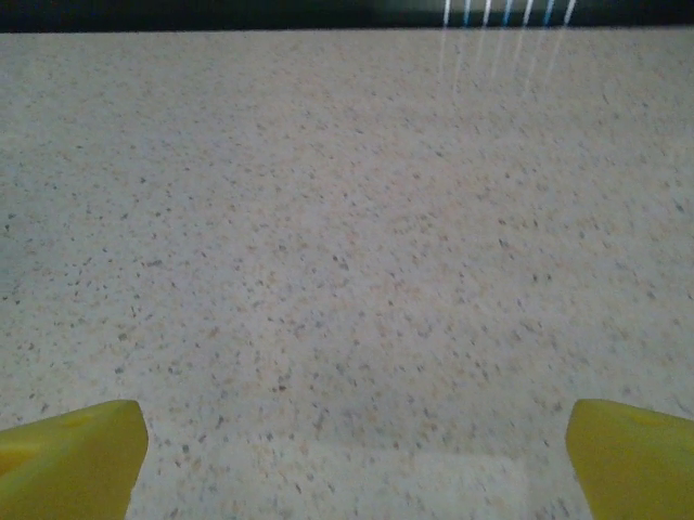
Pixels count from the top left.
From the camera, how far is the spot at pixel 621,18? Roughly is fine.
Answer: Around 39 centimetres.
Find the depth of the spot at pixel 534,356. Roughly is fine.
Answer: Approximately 18 centimetres.
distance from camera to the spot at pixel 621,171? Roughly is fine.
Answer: 25 centimetres from the camera.
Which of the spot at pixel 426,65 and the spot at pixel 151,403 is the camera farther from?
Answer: The spot at pixel 426,65 is farther.
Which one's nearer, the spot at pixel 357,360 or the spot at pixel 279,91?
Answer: The spot at pixel 357,360, it seems.
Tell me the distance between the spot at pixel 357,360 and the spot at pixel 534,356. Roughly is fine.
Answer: 8 centimetres
